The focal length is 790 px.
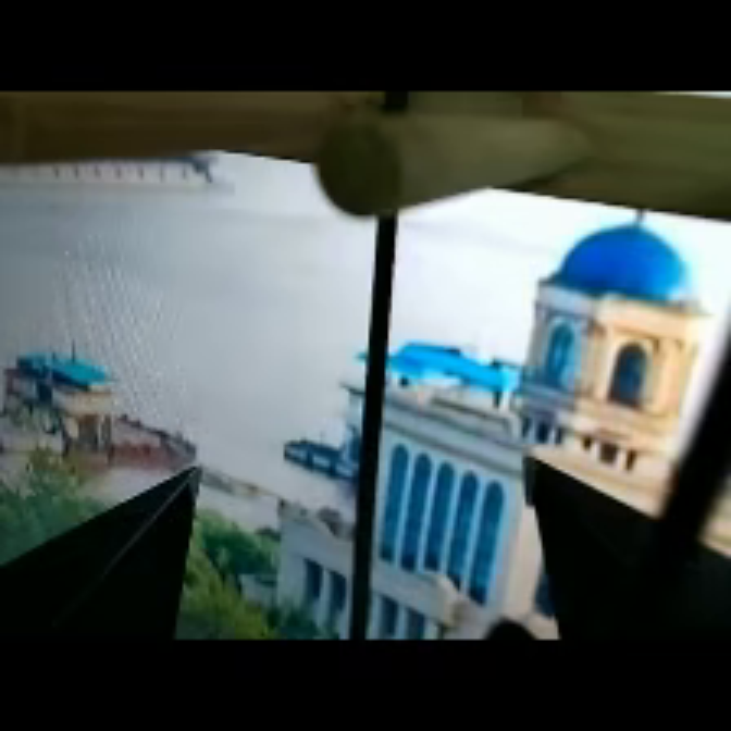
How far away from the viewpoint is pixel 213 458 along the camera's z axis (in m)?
0.223

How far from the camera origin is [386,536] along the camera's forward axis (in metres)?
0.201

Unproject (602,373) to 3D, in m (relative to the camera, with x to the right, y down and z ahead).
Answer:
(0.055, -0.001, 0.164)

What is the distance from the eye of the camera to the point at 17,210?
23.6 centimetres

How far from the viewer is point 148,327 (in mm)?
223

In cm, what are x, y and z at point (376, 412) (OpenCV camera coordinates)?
(0.9, 0.9, 19.3)

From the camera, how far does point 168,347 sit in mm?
221

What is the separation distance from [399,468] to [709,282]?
82 mm

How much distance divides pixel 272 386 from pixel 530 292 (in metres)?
0.074

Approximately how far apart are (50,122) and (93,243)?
0.115ft

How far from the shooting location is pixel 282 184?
19.0 centimetres

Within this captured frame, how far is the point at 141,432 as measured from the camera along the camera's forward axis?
0.234 metres

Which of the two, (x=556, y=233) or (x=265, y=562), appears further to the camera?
(x=265, y=562)

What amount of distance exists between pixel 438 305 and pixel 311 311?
0.034m

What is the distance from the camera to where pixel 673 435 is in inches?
6.32

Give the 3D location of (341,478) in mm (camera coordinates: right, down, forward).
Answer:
(0, 26, 203)

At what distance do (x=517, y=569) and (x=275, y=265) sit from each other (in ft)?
0.309

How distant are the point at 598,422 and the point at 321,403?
0.069 metres

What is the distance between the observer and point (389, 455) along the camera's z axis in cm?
19.4
